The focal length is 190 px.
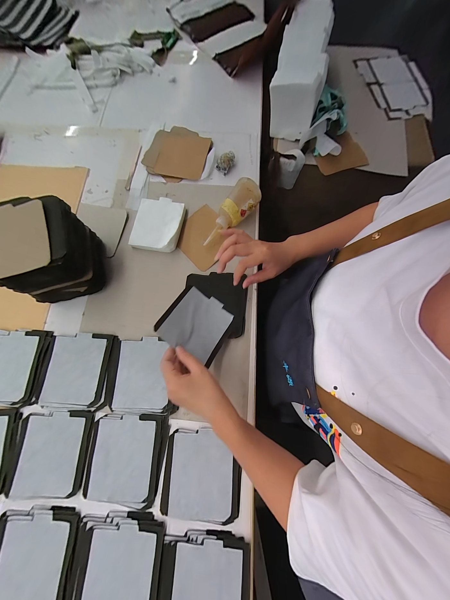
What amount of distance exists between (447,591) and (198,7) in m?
1.41

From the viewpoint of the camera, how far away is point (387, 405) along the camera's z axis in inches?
6.69

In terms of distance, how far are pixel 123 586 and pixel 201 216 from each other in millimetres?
674

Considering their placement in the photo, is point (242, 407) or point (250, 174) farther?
point (250, 174)

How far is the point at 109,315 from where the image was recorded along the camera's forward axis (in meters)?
0.41

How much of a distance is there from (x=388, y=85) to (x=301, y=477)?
3.578 feet

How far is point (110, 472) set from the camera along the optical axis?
35.1 centimetres

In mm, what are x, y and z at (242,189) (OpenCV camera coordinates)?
(37, -238, 416)

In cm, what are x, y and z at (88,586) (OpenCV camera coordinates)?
(-20.9, 43.7, 29.5)

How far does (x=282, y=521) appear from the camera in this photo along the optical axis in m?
0.27

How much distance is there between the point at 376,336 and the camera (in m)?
0.20

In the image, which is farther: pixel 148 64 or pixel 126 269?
pixel 148 64

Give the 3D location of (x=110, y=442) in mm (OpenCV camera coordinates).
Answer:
(-214, 266, 361)

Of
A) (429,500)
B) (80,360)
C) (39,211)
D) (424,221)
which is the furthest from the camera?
(80,360)

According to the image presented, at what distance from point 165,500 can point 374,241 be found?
523 mm

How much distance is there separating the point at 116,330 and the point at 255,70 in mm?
946

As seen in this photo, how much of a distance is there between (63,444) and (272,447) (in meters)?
0.38

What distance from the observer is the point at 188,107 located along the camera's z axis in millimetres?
698

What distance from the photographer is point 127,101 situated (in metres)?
0.60

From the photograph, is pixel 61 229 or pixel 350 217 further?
pixel 350 217

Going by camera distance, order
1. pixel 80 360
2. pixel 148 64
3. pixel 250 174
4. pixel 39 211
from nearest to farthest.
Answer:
pixel 39 211, pixel 80 360, pixel 250 174, pixel 148 64

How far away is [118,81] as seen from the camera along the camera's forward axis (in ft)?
1.85

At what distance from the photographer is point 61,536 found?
1.053 ft
